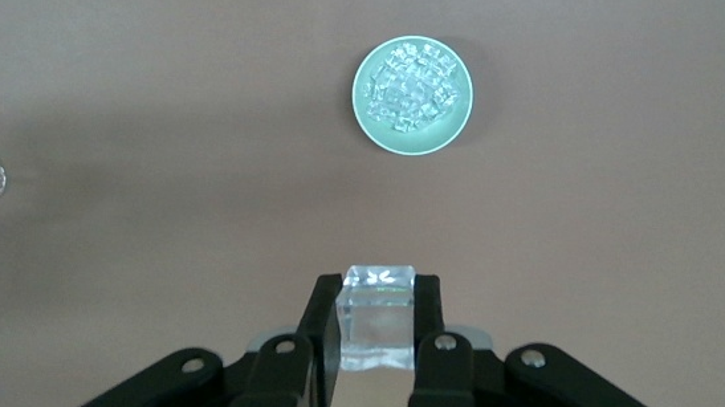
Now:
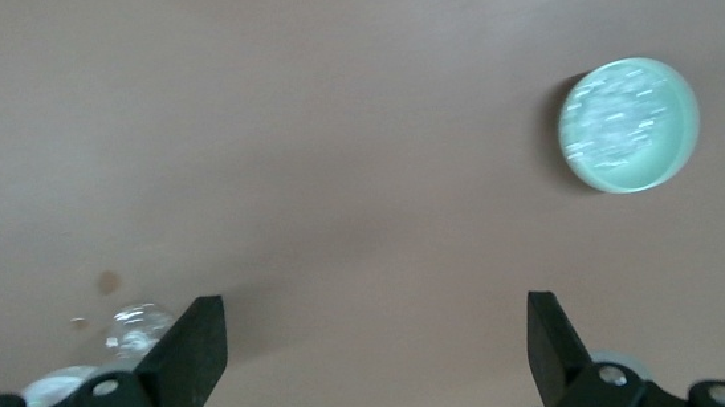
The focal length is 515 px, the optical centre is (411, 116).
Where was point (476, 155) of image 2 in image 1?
[288, 92]
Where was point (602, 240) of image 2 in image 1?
[387, 193]
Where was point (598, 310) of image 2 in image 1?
[372, 253]
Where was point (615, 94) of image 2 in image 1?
[415, 67]
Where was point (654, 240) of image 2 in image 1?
[434, 205]
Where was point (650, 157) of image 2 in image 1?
[434, 129]
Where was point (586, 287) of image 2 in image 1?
[365, 230]
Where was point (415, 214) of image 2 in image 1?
[226, 130]
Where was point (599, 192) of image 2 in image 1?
[392, 151]
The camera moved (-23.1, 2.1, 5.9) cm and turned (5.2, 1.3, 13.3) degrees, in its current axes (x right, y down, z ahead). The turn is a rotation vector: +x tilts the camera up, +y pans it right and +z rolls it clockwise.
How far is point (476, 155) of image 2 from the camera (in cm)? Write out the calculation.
Same point in image 1: (288, 92)
Lens distortion: small
Without the rotation = (288, 92) rotated by (-5.2, -1.3, -13.3) degrees = (279, 169)
Disparity in x = 279 − 476 = -197 px
Pixels from centre = 279 − 411 = -132 px
Depth = (focal length × move right − pixels from centre × move ahead) ÷ disparity = (515 × (-23.1) − (-132) × 5.9) ÷ (-197) = (-11896.5 − (-778.8)) ÷ (-197) = -11117.7 ÷ (-197) = 56.4 cm
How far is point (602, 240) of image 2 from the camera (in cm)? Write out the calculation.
Same point in image 1: (387, 193)
Lens distortion: small
Without the rotation = (387, 193) rotated by (-5.2, -1.3, -13.3) degrees = (399, 246)
Disparity in x = 399 − 602 = -203 px
Pixels from centre = 399 − 411 = -12 px
Depth = (focal length × move right − pixels from centre × move ahead) ÷ disparity = (515 × (-23.1) − (-12) × 5.9) ÷ (-203) = (-11896.5 − (-70.8)) ÷ (-203) = -11825.7 ÷ (-203) = 58.3 cm
